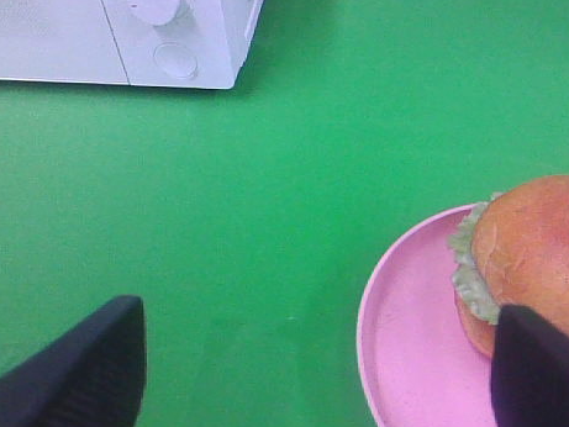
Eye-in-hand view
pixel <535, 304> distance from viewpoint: 30.2 cm
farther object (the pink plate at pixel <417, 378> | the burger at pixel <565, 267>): The pink plate
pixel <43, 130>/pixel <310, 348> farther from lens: Pixel <43, 130>
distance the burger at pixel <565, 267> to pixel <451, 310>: 10.6 cm
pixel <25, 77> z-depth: 53.2 cm
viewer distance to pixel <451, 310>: 39.1 cm
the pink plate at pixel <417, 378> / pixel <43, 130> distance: 35.6 cm
